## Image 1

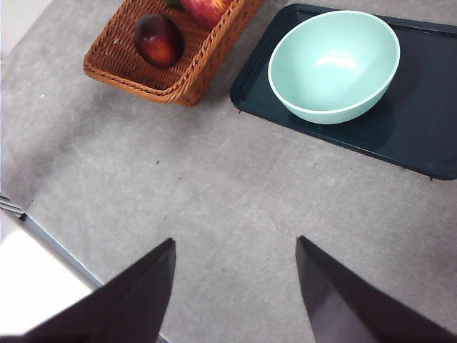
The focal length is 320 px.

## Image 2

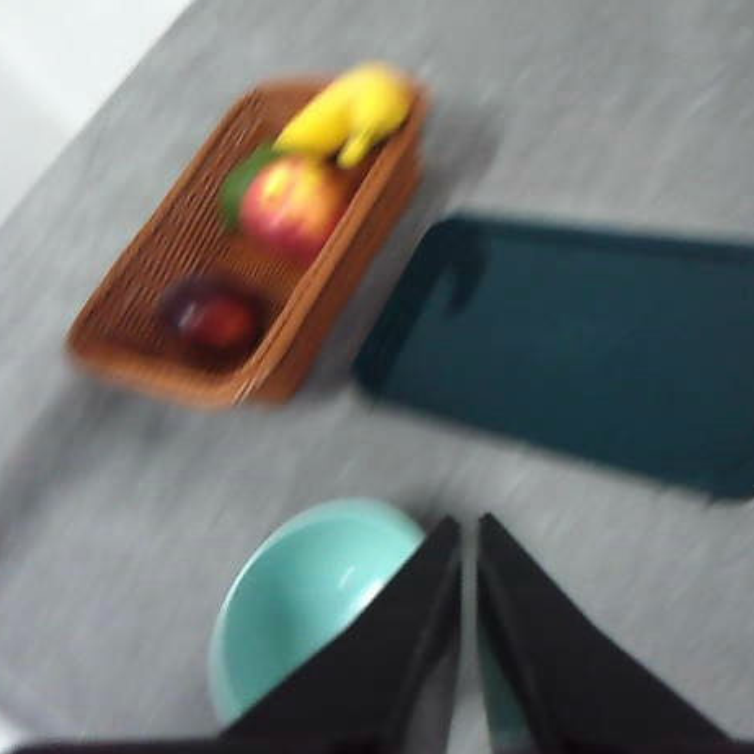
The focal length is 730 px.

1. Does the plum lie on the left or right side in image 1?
left
